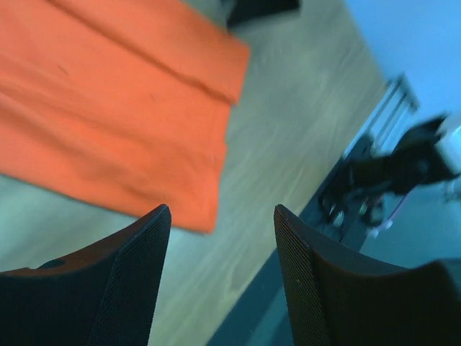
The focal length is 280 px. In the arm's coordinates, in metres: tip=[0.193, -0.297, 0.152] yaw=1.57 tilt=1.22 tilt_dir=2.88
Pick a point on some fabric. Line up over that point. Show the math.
Fabric: pixel (120, 89)
Spot straight below the gripper: (142, 225)
Offset right in the picture ≈ -0.032 m
Offset up in the picture ≈ 0.128 m
Picture right, in the arm's axes = (cos(yaw), sin(yaw)) = (cos(1.57), sin(1.57)) = (0.001, 1.000)
Picture up, in the arm's axes = (-sin(yaw), cos(yaw)) = (-1.000, 0.001)
Move = offset right * picture right + offset up * picture up = -0.032 * (0.001, 1.000) + 0.128 * (-1.000, 0.001) = (-0.128, -0.032) m
Target = tip + move = (0.193, -0.297) + (-0.128, -0.032) = (0.065, -0.329) m
Length of the move = sqrt((-0.128)^2 + (-0.032)^2) = 0.132 m
Lined up to begin with (within 0.02 m)? 0.132 >= 0.02, so no
